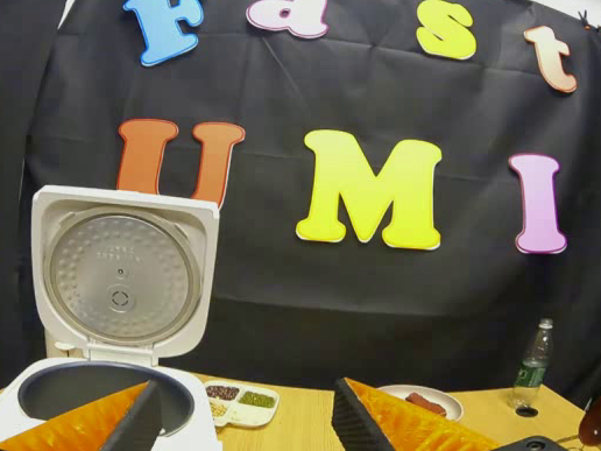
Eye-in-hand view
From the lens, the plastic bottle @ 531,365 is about 60.6 cm away.
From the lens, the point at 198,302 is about 42.5 cm away.
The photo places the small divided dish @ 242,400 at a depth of 61.1 cm.
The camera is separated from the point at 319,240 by 85.3 cm.
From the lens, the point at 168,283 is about 41.2 cm away.
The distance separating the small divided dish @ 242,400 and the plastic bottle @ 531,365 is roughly 58.6 cm.
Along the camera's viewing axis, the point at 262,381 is 81.4 cm out.
